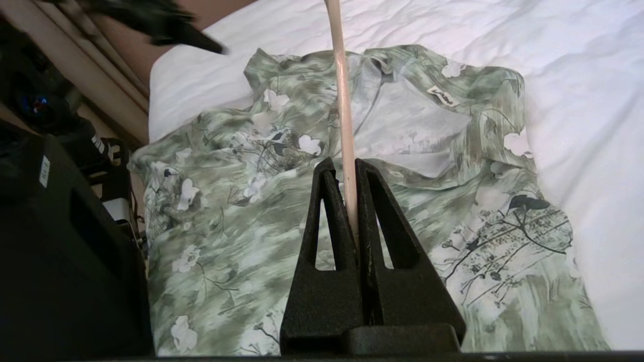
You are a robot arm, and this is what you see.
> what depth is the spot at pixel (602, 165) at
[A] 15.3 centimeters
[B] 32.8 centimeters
B
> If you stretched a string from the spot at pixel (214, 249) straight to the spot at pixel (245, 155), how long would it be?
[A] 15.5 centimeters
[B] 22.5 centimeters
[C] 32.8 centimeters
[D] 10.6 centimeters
A
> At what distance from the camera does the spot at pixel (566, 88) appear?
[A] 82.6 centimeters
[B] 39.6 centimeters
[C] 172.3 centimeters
B
